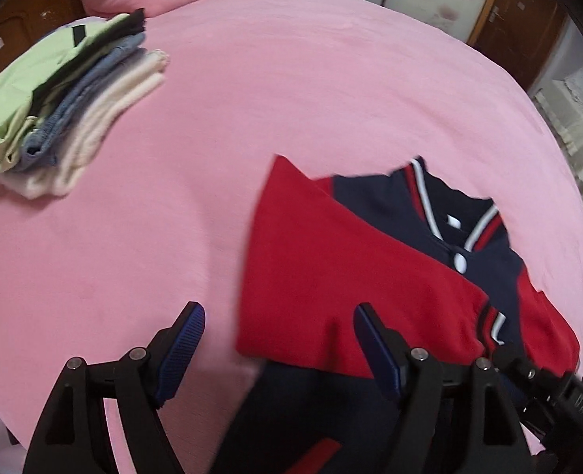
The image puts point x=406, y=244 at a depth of 19.4 cm.
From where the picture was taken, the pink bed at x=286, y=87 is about 28.9 cm away.
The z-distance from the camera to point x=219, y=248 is 18.4 cm.
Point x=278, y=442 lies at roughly 11.9 cm from the camera.
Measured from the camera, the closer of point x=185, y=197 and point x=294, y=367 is point x=294, y=367.
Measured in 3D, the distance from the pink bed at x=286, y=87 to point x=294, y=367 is 32.5 cm.
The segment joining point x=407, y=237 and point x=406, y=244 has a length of 0.8 cm.
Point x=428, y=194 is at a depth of 22.3 cm.
